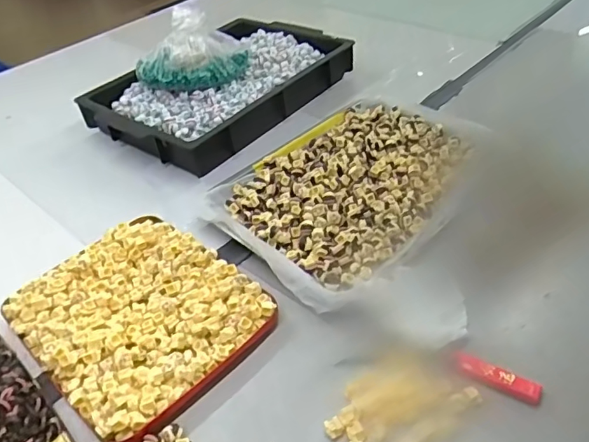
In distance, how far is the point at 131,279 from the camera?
56.6cm

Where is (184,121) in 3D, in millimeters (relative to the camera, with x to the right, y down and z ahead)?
(-159, -143, 741)

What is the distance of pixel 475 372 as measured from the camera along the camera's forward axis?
443 millimetres

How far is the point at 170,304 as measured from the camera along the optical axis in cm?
52.3

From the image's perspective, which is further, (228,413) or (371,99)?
(371,99)

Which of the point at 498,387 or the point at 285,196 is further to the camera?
the point at 285,196

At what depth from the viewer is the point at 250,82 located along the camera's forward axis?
32.28 inches

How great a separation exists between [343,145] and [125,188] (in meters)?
0.320

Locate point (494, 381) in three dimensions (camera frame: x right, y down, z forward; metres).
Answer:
(0.170, 0.137, 0.435)

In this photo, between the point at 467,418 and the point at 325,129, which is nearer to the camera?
the point at 467,418

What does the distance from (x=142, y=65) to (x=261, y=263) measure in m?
0.424

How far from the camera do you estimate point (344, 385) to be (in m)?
0.453

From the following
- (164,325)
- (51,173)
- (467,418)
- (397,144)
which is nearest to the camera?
(467,418)

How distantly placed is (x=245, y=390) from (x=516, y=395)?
0.233 metres

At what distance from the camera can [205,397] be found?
463 mm

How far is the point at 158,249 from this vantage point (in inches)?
22.95

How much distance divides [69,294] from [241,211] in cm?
21.2

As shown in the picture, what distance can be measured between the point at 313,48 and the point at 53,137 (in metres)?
0.477

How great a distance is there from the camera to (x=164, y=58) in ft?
2.570

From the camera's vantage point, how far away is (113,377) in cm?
45.4

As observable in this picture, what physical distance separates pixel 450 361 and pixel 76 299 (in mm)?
373

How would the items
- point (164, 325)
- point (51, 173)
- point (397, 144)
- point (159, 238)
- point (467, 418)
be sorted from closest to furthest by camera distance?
point (467, 418) < point (164, 325) < point (159, 238) < point (397, 144) < point (51, 173)

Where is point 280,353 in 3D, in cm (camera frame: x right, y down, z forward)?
(-1.4, 12.7, 49.1)
